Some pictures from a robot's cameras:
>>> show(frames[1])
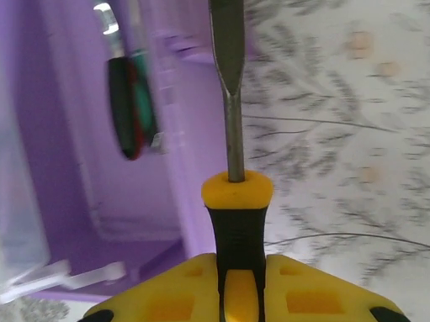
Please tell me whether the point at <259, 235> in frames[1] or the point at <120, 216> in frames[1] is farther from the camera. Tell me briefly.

The point at <120, 216> in frames[1], by depth.

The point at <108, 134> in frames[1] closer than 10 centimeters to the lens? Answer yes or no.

no

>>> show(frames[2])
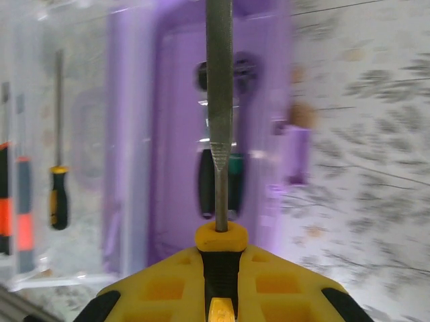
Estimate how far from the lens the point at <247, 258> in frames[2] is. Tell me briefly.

8.1 centimeters or so.

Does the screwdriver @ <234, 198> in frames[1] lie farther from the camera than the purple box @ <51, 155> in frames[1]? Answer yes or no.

no

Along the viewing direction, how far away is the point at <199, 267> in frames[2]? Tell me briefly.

That's 7.4 centimeters.

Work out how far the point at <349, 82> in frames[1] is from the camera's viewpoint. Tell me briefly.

Approximately 16.4 centimeters.

